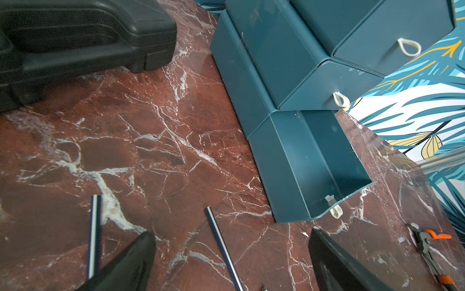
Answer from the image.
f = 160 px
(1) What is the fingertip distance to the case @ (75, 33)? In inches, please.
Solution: Approx. 9.7 inches.
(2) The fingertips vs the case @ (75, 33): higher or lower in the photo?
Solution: Lower.
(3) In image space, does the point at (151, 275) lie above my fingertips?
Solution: No.
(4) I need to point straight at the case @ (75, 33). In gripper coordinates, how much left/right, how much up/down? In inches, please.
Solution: Left by 6.6 inches, up by 4.3 inches.
